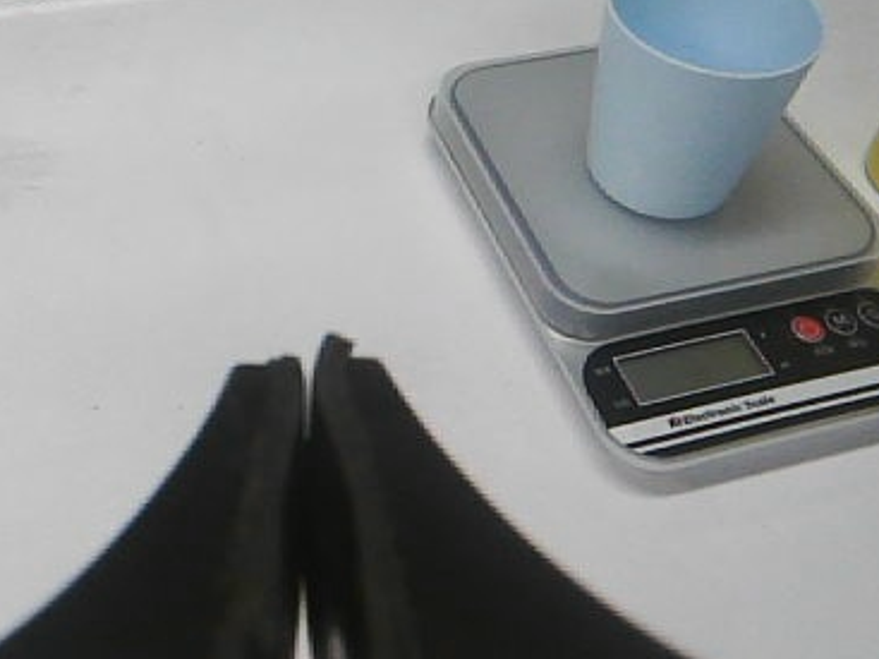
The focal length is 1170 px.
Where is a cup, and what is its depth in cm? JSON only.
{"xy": [710, 37], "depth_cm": 45.8}
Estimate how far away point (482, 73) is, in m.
0.519
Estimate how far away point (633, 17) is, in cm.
44.6
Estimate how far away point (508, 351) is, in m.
0.454
